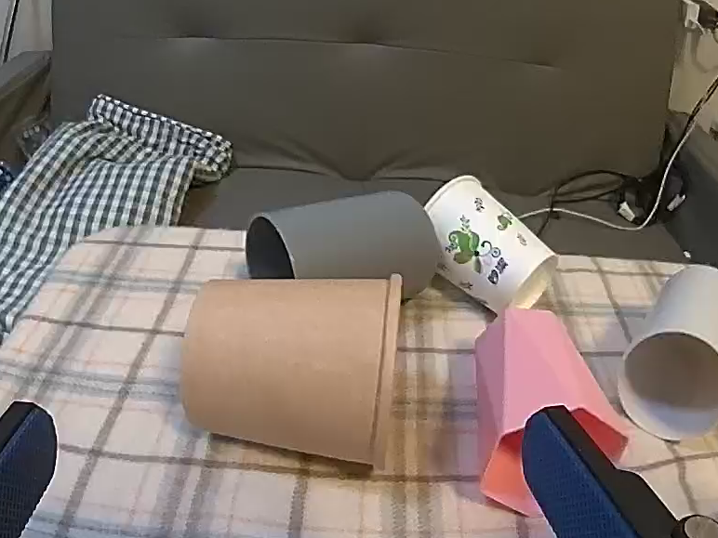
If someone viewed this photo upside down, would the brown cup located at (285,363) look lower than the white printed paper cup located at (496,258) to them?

no

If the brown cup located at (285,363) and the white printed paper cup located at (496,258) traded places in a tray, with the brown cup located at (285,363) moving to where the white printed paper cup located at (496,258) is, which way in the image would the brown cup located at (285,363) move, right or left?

right

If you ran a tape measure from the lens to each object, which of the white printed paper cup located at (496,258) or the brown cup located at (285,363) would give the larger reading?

the white printed paper cup

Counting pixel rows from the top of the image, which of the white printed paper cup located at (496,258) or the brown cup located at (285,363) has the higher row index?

the brown cup

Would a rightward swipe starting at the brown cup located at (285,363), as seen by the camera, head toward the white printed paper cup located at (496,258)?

yes

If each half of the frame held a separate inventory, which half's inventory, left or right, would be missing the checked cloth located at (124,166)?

right

